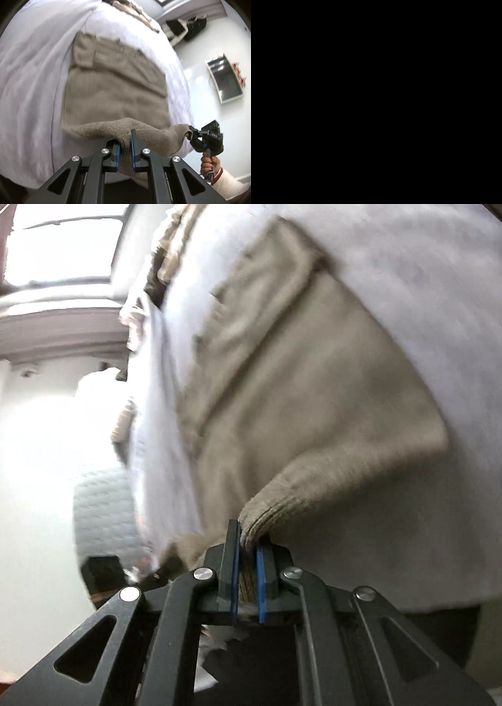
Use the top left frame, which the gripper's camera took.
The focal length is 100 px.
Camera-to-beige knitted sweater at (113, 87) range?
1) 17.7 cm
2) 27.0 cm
2) 27.0 cm

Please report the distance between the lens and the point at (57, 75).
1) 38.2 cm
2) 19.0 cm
2) 19.0 cm

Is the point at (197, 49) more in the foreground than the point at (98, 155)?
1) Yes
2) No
2) No

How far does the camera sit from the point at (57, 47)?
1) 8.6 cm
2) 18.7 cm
2) 18.7 cm

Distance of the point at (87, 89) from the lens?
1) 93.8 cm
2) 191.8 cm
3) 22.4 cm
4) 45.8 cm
3) 22.4 cm

